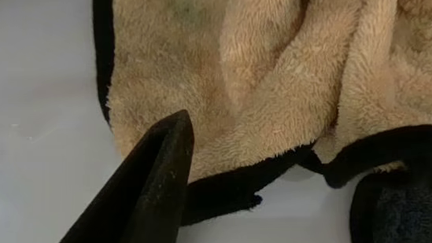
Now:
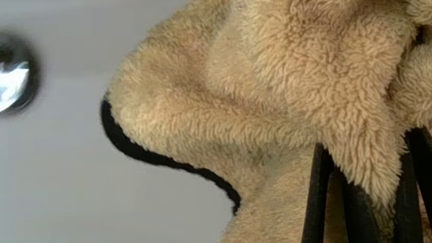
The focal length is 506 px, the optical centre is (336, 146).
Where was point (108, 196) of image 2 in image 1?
out of view
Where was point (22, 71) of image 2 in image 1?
out of view
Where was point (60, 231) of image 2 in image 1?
out of view
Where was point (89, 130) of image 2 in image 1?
out of view
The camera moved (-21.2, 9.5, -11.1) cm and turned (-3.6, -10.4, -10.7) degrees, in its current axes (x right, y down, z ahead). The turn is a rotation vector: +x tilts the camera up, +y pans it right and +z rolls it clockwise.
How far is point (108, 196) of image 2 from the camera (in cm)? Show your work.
In image 1: out of view, so can't triangulate
Estimated depth ≈ 41.0 cm
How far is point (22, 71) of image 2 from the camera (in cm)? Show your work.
In image 1: out of view, so can't triangulate
Estimated depth ≈ 44.1 cm
